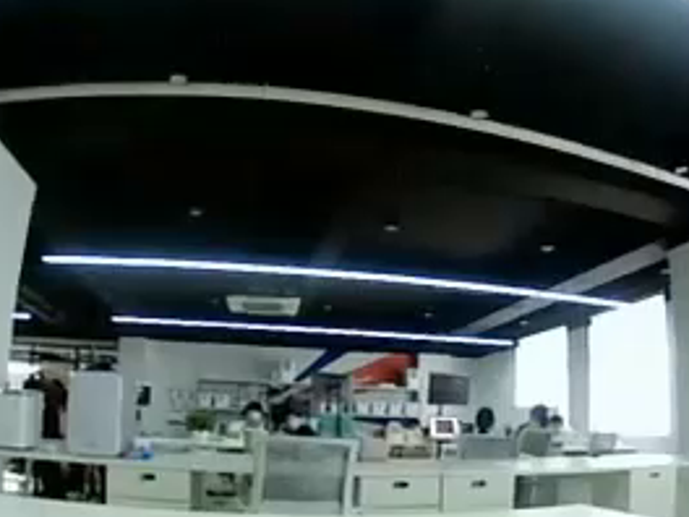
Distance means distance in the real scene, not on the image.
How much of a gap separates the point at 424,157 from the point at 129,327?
3.66 m

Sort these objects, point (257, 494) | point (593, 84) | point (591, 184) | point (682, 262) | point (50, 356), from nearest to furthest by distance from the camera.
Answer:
point (257, 494)
point (593, 84)
point (591, 184)
point (682, 262)
point (50, 356)

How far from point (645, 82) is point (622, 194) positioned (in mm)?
1341

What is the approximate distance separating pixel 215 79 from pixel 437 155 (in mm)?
1549

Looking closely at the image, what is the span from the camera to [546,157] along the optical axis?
3.60 metres

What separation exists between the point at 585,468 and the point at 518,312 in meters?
3.21

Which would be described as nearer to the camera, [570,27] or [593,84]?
[570,27]

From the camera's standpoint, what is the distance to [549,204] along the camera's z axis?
168.69 inches

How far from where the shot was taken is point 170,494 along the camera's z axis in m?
2.25

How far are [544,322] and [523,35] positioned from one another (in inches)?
167.81

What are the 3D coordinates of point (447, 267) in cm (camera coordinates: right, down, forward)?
(105.2, 7.8, 560.7)

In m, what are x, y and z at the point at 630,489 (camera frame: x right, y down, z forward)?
(1.668, 1.257, 2.666)

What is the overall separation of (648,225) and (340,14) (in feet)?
11.41

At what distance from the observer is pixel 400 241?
5022 millimetres

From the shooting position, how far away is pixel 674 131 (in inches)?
124.22

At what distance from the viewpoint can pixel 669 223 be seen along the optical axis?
4.24 metres

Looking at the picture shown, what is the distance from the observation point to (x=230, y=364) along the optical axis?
5526 mm

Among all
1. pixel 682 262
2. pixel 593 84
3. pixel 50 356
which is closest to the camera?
pixel 593 84

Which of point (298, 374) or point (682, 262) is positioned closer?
point (682, 262)

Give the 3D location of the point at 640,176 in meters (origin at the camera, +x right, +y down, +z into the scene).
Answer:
(2.173, -0.698, 3.666)

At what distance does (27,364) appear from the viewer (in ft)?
16.87

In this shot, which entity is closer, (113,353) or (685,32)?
(685,32)

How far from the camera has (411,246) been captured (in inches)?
201.52
